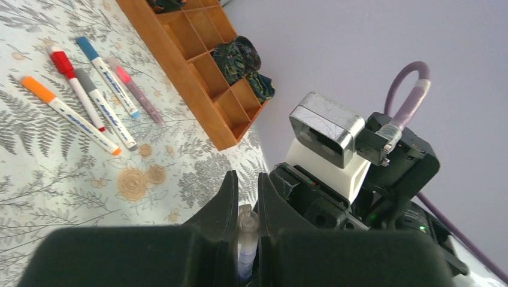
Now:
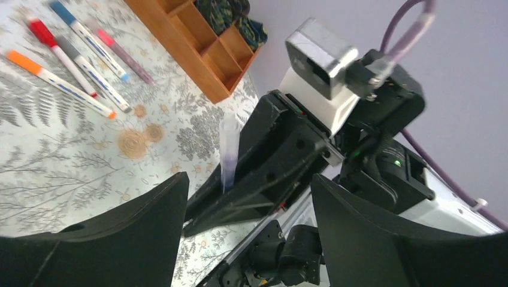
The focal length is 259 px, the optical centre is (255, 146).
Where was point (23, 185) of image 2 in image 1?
[2, 221]
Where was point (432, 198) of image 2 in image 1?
[466, 272]
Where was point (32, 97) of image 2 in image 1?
[37, 125]
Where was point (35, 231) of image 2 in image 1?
[3, 281]
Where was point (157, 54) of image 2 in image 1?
[170, 96]
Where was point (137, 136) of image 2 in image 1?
[139, 177]
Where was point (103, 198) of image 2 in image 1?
hidden
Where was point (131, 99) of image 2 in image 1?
[138, 137]
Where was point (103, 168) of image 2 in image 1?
[97, 209]
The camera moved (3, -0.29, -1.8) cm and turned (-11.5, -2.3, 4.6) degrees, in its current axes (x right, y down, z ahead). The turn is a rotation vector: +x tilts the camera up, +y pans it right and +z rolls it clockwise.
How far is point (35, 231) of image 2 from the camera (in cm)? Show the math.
Match in image 1: (3, 281)
Lens distortion: small
Corrected for the turn = (3, 281) rotated by (11.5, 2.3, -4.6) degrees = (50, 234)
Parallax in x = 50 - 35 = 15 px
Pixels from centre = 50 - 255 = -205 px
Depth = (focal length * move right - pixels from centre * move ahead) / parallax = (259 * 3 - (-205) * (-1.8)) / 15 = (777 - 369) / 15 = 408 / 15 = 27.2 cm
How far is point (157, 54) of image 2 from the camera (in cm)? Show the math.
Match in image 1: (170, 96)
Lens distortion: small
Corrected for the turn = (170, 96) rotated by (11.5, 2.3, -4.6) degrees = (171, 47)
Parallax in x = 171 - 157 = 14 px
Pixels from centre = 171 - 255 = -84 px
Depth = (focal length * move right - pixels from centre * move ahead) / parallax = (259 * 3 - (-84) * (-1.8)) / 14 = (777 - 151.2) / 14 = 625.8 / 14 = 44.7 cm
